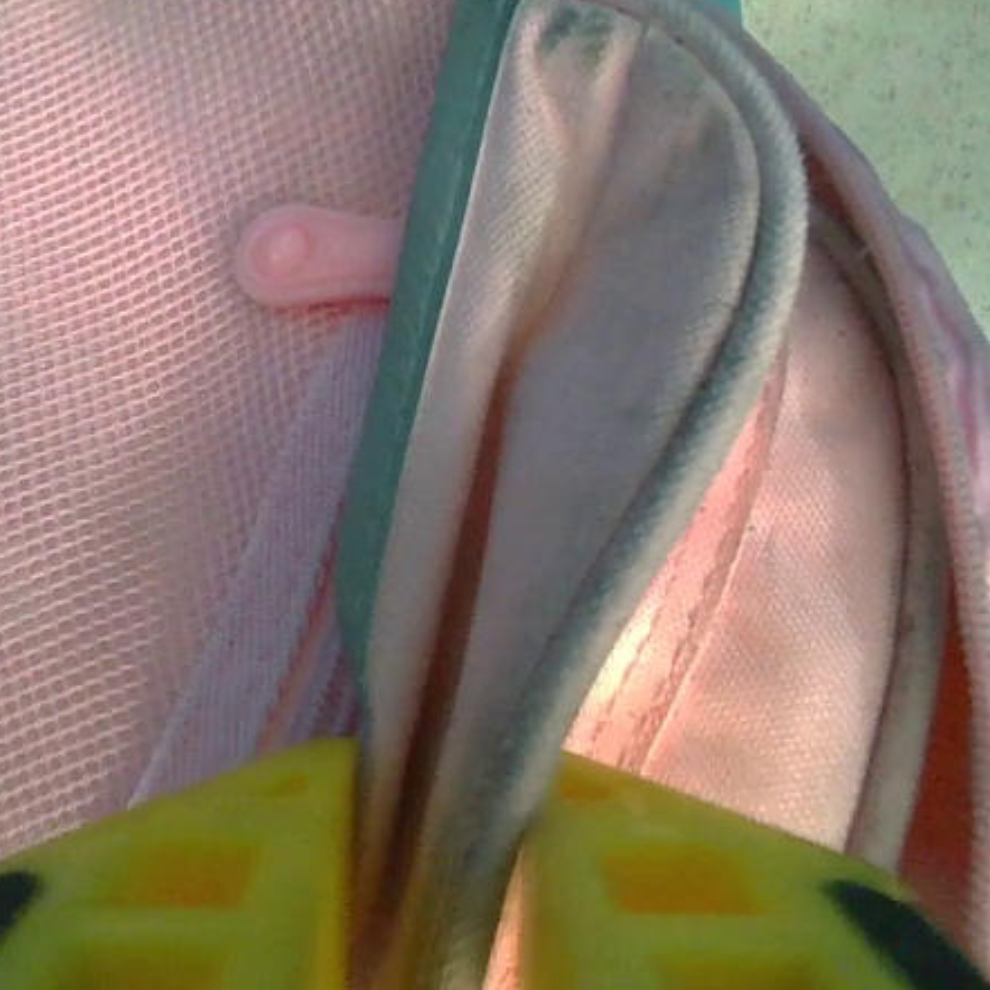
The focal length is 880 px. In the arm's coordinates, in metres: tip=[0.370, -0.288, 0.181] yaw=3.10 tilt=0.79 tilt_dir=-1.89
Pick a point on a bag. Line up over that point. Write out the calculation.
Bag: at (596, 381)
Where the gripper would land: (428, 789)
Error right in the picture ≈ 0.012 m
Error up in the picture ≈ 0.041 m
Picture right, in the arm's axes = (cos(yaw), sin(yaw)) = (cos(3.10), sin(3.10)) = (-0.999, 0.042)
Picture up, in the arm's axes = (-sin(yaw), cos(yaw)) = (-0.042, -0.999)
Move = error right · picture right + error up · picture up = 0.012 · (-0.999, 0.042) + 0.041 · (-0.042, -0.999) = (-0.014, -0.040) m
Target = tip + move = (0.370, -0.288) + (-0.014, -0.040) = (0.356, -0.328) m
Distance to move = √((-0.014)² + (-0.040)²) = 0.042 m
Already lined up (within 0.02 m)? 0.042 ≥ 0.02, so no
